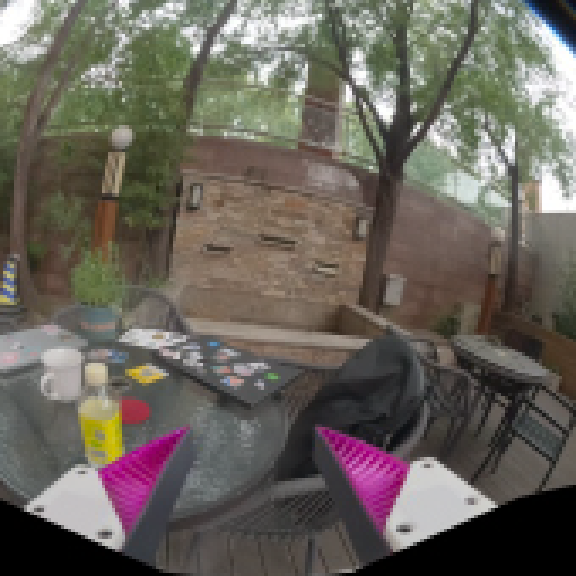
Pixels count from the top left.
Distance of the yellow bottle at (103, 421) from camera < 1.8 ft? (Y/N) Y
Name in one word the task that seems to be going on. Grasping
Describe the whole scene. An outdoor patio has a round glass table holding a mug, a drink bottle, a potted plant and sticker-covered flat items. Woven chairs stand around it, one with dark fabric draped over it, and another table sits to the right. Trees and a wall with a stone-faced panel are in the background.
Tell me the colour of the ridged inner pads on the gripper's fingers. The ridged inner pads are bright magenta pink.
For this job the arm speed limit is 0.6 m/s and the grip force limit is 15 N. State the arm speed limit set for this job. The arm speed limit is 0.6 m/s.
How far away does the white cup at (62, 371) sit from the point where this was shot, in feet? I'd estimate 1.4 ft.
